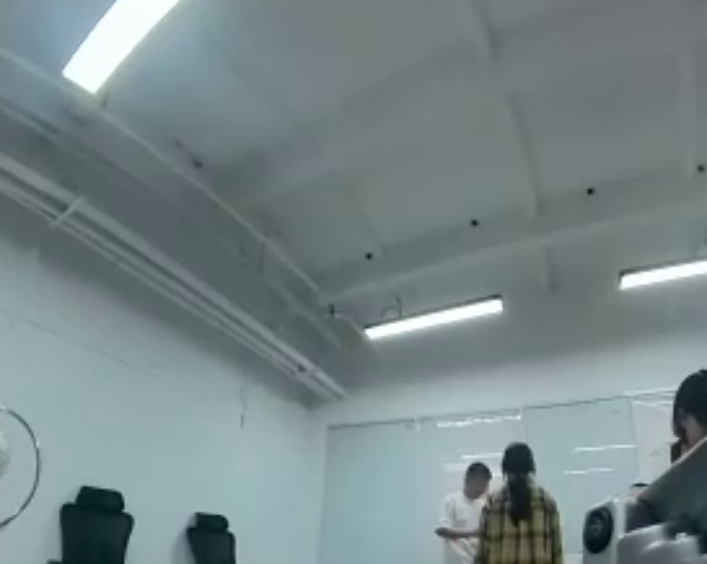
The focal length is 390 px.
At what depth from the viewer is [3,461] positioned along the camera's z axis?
16.76 inches

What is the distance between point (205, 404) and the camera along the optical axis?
3.094 metres

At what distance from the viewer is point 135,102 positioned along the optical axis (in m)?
2.506

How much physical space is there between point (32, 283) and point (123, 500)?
5.290 ft

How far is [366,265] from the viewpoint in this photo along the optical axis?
4181 mm

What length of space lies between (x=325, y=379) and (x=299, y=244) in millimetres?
1381

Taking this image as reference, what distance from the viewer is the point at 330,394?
453.9 centimetres

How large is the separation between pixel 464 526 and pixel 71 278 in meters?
3.322

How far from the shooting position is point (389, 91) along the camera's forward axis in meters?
2.840

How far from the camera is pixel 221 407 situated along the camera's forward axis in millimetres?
3259

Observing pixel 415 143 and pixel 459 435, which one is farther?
pixel 459 435

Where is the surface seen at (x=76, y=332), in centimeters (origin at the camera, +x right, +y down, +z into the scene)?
(-180.2, 23.0, 218.6)

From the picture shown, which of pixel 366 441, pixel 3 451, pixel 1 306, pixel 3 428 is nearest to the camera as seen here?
pixel 3 451

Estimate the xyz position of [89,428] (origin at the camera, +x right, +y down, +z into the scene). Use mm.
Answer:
(-1659, 875, 1997)

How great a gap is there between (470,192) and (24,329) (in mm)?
3503

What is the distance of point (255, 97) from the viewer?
2.724 m

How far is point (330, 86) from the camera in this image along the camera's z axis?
2767mm

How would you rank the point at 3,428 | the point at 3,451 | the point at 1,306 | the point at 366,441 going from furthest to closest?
1. the point at 366,441
2. the point at 1,306
3. the point at 3,428
4. the point at 3,451

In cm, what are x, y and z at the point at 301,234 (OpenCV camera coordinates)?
(-45.7, -44.6, 381.3)

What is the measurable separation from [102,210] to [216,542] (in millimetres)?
2581

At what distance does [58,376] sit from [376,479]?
3.329 metres

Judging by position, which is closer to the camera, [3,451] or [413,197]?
[3,451]

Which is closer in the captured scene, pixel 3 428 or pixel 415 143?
pixel 3 428
